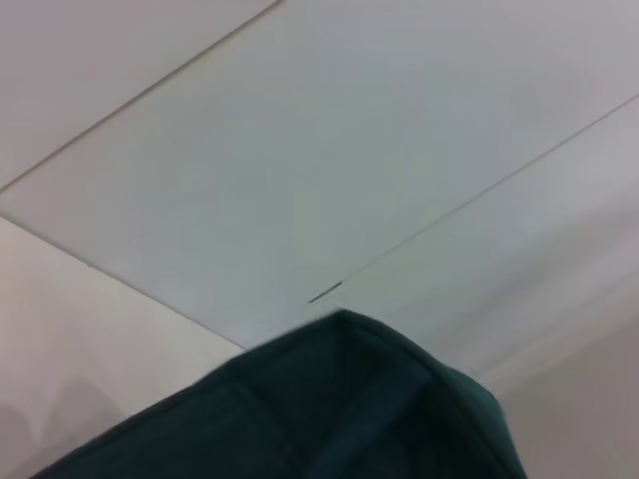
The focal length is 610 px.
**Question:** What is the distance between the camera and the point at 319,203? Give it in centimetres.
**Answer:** 54.7

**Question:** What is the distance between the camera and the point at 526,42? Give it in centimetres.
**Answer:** 49.5

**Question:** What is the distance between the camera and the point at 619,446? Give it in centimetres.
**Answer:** 142.5

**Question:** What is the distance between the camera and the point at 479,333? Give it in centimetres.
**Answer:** 103.6

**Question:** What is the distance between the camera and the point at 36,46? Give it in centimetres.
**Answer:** 33.3

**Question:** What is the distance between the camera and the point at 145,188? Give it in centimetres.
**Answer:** 44.7

